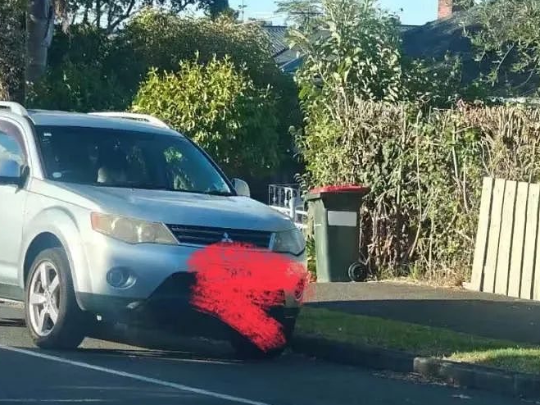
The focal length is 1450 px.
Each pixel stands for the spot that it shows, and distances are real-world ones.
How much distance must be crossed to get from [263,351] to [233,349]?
40 centimetres

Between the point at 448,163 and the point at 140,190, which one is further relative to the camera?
the point at 448,163

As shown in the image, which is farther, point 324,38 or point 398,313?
point 324,38

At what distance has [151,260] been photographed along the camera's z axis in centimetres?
1091

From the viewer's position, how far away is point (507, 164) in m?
16.1

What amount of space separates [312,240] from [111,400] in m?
8.62

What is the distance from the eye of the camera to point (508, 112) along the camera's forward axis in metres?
16.0

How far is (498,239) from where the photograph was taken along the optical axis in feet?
51.6

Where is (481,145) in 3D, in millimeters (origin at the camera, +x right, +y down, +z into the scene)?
(2379, -641, 16296)

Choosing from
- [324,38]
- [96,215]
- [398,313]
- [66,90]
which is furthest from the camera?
[66,90]

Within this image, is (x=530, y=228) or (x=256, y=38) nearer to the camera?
(x=530, y=228)

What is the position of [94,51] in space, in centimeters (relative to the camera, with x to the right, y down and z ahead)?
(-410, -354, 3386)

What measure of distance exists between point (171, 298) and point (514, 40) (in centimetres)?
1219

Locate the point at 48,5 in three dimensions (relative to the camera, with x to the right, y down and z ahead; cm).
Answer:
(-335, -299, 2194)

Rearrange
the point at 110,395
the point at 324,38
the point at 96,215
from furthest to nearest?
the point at 324,38 > the point at 96,215 > the point at 110,395

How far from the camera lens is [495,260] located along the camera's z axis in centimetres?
1573

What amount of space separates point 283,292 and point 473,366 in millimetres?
1653

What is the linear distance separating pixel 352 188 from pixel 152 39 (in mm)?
18776

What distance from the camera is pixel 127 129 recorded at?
12576mm

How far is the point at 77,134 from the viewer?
40.5 feet

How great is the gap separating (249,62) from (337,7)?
1146cm

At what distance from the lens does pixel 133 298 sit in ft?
35.6

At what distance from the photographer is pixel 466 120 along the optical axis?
53.5 feet
